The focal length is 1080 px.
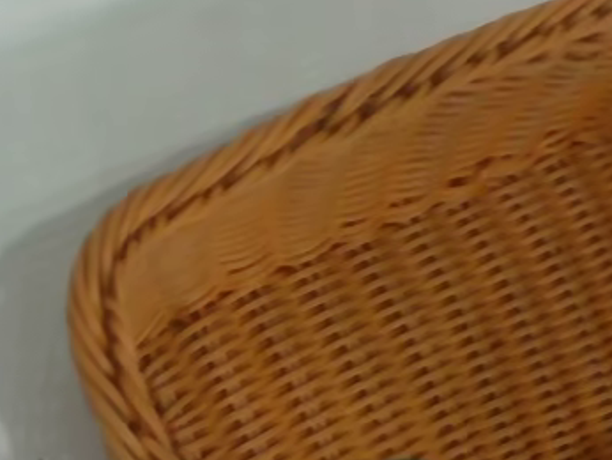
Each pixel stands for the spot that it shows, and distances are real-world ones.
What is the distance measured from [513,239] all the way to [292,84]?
10.1cm

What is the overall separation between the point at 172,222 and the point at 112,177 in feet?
0.321

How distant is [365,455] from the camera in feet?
1.211

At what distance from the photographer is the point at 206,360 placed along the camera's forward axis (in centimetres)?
35.1

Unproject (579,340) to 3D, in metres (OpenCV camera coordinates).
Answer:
(0.103, 0.042, 0.414)

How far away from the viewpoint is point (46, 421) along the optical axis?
33.9 centimetres

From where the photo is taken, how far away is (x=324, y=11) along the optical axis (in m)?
0.406

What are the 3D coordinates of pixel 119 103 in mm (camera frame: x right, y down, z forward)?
(-63, -43, 366)

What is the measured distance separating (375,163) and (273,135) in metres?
0.067

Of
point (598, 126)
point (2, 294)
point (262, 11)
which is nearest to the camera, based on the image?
point (2, 294)

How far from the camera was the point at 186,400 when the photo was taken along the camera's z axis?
346mm

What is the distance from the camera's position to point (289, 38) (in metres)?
0.398

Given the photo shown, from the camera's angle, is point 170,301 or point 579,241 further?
point 579,241

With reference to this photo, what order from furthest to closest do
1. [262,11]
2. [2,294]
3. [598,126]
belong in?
[598,126] → [262,11] → [2,294]

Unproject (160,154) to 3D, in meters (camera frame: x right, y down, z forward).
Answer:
(-0.050, -0.026, 0.369)

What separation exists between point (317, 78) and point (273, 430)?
131 mm

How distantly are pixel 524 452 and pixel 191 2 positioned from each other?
0.201 metres

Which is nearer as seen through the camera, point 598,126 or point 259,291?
point 259,291

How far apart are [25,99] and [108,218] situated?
110 millimetres

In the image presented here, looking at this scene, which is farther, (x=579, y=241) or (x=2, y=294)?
(x=579, y=241)

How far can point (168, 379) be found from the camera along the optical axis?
347 millimetres

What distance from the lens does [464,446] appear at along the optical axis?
38.6cm

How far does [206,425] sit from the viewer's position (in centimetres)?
34.7
